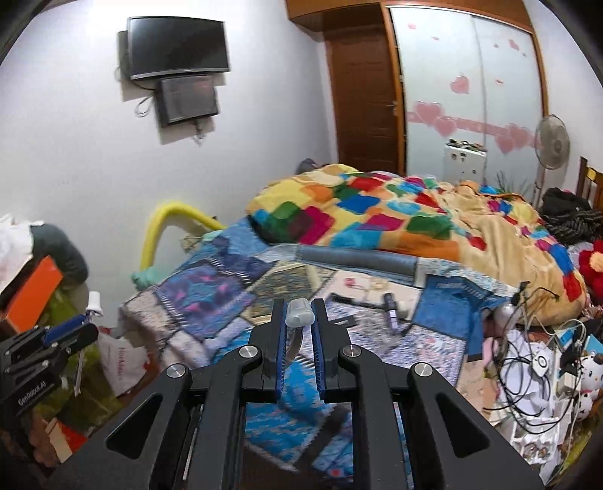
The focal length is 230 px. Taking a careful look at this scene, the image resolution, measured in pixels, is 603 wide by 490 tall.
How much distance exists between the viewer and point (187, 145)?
46.62 inches

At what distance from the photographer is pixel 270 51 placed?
149.5 centimetres

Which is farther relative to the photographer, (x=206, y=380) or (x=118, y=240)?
(x=118, y=240)

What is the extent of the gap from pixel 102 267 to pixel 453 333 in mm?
1383

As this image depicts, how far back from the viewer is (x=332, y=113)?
2.535 m

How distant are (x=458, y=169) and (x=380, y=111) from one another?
1.334 meters

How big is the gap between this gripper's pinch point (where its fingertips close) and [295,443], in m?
0.354

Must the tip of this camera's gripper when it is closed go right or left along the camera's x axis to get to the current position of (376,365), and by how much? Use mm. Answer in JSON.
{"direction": "right", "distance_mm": 26}

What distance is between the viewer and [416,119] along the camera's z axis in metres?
1.610

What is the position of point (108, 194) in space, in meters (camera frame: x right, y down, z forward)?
(-0.909, -0.268, 0.846)

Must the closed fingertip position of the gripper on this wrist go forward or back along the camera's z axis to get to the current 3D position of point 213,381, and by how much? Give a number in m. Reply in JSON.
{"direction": "back", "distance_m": 0.068}

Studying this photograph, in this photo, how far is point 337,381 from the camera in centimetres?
6.6

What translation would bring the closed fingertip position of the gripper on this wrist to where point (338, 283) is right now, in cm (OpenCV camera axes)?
(10.4, 4.4, 41.8)

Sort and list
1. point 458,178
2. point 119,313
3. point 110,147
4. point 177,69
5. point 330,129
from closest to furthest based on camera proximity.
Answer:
point 119,313
point 110,147
point 177,69
point 458,178
point 330,129

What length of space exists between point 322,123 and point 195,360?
2.809 metres

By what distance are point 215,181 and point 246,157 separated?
13.88 inches

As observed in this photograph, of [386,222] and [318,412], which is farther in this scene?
[386,222]

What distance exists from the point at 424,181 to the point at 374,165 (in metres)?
1.734

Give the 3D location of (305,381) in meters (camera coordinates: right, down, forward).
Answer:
(0.019, 0.225, 0.351)

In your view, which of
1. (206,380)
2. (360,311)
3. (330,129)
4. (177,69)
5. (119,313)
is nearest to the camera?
(206,380)

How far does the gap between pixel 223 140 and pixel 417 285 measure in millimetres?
1445

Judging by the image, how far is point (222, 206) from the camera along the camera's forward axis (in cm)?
154.7

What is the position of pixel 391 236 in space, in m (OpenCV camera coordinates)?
(0.268, -0.036, 0.603)

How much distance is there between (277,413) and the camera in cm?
34.2

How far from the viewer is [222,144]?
1414 millimetres

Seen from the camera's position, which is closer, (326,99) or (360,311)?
(360,311)

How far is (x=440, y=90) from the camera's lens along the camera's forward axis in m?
1.339
